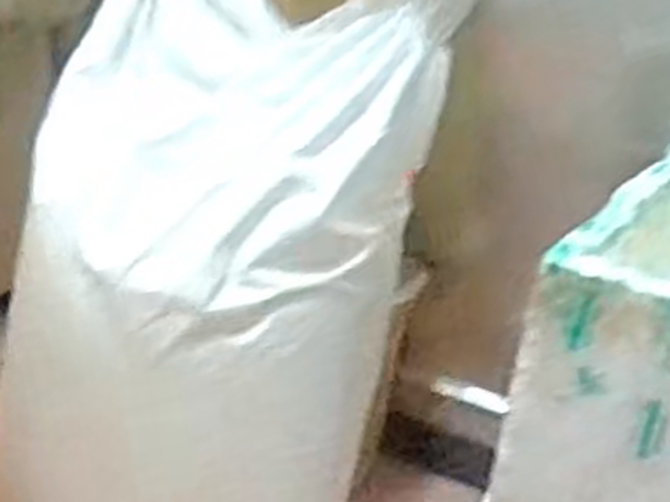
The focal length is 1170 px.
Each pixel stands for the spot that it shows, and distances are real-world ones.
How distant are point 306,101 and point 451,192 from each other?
651mm

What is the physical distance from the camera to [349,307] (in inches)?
44.44

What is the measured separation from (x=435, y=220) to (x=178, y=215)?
2.363 ft

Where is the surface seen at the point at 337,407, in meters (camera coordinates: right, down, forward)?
(0.002, 0.155, 1.158)

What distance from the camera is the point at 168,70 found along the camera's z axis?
1.226 metres

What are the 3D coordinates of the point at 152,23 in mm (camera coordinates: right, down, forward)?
(-196, -243, 1258)

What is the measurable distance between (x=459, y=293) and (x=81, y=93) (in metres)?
0.740

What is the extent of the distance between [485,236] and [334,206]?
0.697 meters

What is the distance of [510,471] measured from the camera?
113.5cm

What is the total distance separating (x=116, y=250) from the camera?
110.8 centimetres

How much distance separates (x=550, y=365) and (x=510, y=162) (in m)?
0.679

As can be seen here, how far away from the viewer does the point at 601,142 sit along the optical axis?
65.83 inches

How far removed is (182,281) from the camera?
1086 millimetres

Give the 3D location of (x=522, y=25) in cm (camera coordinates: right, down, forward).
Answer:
(25.2, -30.6, 164.9)

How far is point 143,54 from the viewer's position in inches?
48.90

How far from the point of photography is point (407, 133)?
1.167m

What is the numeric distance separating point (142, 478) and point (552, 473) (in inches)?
15.50

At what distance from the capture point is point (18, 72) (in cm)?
171.5
